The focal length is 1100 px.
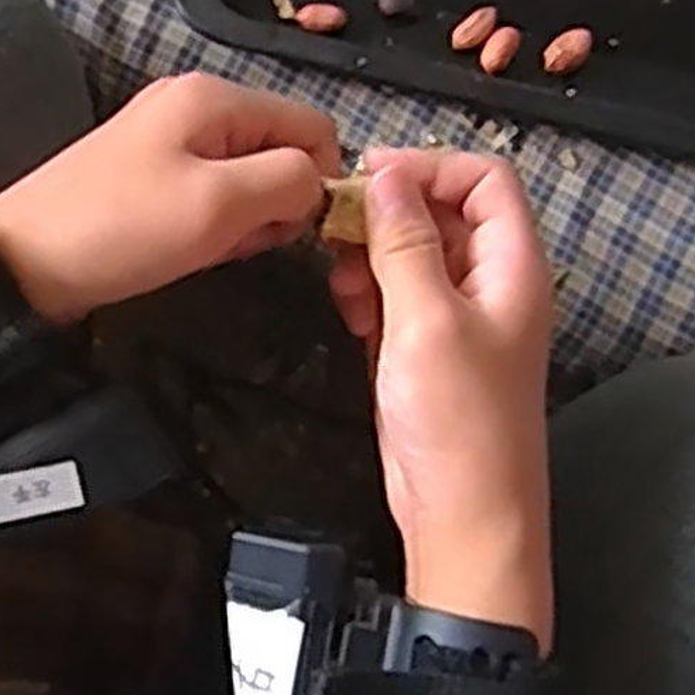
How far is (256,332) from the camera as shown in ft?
2.442

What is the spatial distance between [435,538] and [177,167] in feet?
0.364

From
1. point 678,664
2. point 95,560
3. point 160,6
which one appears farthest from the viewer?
point 160,6

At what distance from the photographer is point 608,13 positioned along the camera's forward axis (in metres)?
0.386

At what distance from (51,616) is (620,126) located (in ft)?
0.781

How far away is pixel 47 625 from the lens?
0.336 meters

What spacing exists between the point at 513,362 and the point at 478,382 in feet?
0.038

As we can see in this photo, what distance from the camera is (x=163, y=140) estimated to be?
0.271 meters

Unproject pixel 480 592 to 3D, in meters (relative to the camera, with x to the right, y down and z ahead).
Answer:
(0.032, 0.058, 0.266)

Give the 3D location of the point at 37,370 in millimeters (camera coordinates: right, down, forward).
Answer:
(-80, 6, 287)

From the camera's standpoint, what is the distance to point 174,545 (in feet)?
1.202

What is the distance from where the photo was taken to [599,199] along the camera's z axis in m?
0.377

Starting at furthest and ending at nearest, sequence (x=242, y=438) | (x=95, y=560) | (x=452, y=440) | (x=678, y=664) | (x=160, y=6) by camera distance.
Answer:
1. (x=242, y=438)
2. (x=160, y=6)
3. (x=95, y=560)
4. (x=678, y=664)
5. (x=452, y=440)

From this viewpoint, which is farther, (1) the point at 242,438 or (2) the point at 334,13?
(1) the point at 242,438

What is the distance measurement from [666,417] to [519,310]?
0.246ft

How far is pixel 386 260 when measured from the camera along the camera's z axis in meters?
0.279

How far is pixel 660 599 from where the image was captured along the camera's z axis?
29.7cm

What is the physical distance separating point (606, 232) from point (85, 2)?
201 mm

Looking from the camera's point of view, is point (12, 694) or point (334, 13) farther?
point (334, 13)

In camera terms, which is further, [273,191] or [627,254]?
[627,254]

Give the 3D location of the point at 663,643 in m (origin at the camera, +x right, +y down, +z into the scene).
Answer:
(0.084, 0.078, 0.293)

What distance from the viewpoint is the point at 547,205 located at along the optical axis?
1.236 feet

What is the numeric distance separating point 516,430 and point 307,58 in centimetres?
16.0
